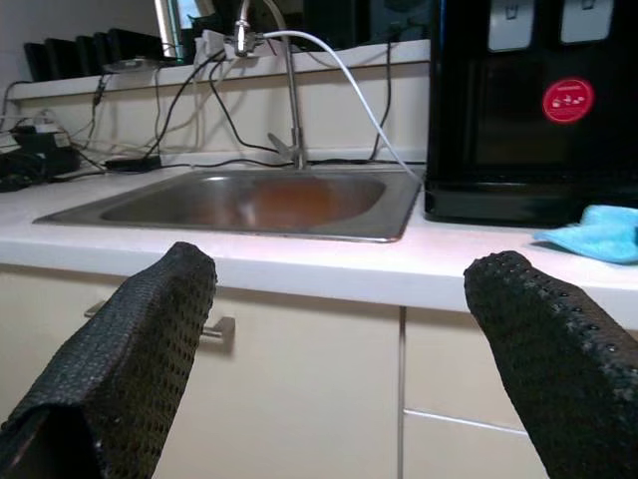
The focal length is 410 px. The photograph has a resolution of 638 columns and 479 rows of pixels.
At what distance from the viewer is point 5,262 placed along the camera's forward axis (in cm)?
52.0

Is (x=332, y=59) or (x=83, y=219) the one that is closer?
(x=83, y=219)

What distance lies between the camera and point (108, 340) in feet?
0.206

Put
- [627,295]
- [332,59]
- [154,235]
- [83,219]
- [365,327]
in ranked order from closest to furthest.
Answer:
[627,295]
[365,327]
[154,235]
[83,219]
[332,59]

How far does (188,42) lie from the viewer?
0.965 meters

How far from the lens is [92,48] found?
107.0 centimetres

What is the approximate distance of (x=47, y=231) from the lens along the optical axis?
0.551 m

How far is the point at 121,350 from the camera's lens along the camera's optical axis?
0.201 feet

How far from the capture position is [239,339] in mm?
434

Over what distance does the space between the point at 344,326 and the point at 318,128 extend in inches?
23.15

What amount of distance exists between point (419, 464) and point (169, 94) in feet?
3.050

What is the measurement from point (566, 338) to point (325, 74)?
83.6cm

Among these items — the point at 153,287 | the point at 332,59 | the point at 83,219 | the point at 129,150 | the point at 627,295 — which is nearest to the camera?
the point at 153,287

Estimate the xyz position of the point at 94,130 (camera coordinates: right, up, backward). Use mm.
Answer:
(-619, 289, -1098)

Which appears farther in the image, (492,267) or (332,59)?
(332,59)

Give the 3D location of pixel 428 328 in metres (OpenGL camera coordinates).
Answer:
(0.101, -0.086, -0.365)

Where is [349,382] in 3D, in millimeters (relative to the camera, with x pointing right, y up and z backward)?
(32, -151, -407)

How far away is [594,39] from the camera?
405 millimetres

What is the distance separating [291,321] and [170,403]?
0.334 meters

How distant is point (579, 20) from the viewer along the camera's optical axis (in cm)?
40.3

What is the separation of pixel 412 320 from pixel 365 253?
75 mm

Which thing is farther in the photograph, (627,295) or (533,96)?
(533,96)

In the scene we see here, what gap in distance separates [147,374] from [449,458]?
1.385 ft
